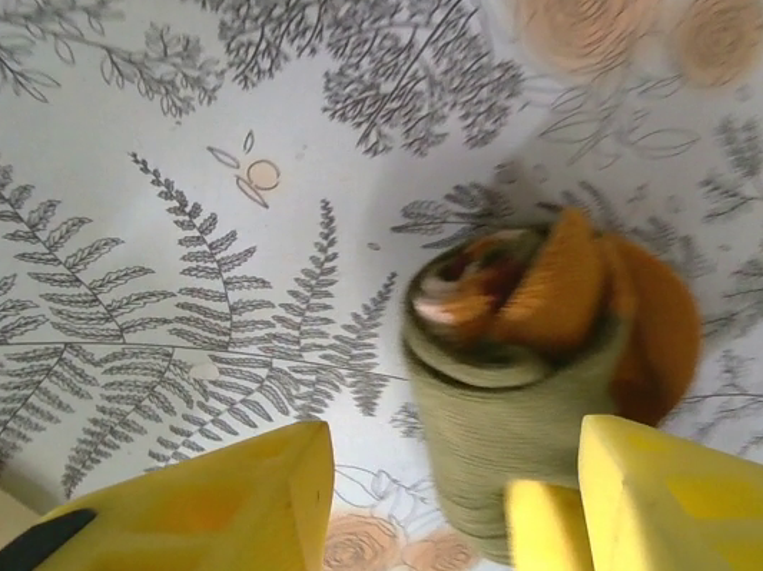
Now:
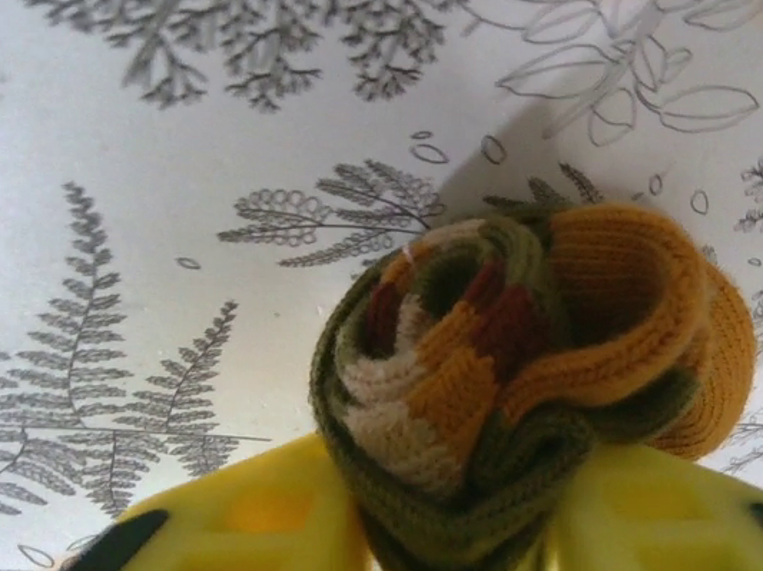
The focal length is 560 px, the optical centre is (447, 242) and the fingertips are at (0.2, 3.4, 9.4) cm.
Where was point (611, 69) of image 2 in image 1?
[601, 124]
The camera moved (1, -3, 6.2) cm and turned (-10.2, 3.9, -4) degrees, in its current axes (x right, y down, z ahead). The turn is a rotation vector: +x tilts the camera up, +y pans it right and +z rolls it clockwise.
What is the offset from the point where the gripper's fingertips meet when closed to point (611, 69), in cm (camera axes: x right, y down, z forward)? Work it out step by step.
Match in image 1: (601, 124)
Lens distortion: small
With the camera's turn undone = (601, 124) rotated by (10.2, -3.9, 4) degrees = (579, 28)
Shift in y = 28 - 69 = -41 px
Pixels from centre = 28 - 242 = -214 px
Depth = (focal length * move down - pixels from centre * move ahead) / shift = (560 * (-3) - (-214) * 6.2) / (-41) = (-1680 - (-1326.8)) / (-41) = -353.2 / (-41) = 8.6 cm
Right of the camera = (x - centre x) * depth / focal length = (611 - 447) * 8.6 / 560 = 2.5 cm
Down from the camera = (y - centre y) * depth / focal length = (69 - 242) * 8.6 / 560 = -2.7 cm
Offset = (right, down, depth) - fingertips = (2.5, -2.7, 8.6) - (0.2, 3.4, 9.4) = (2.3, -6.1, -0.8) cm
Between the fingers? no
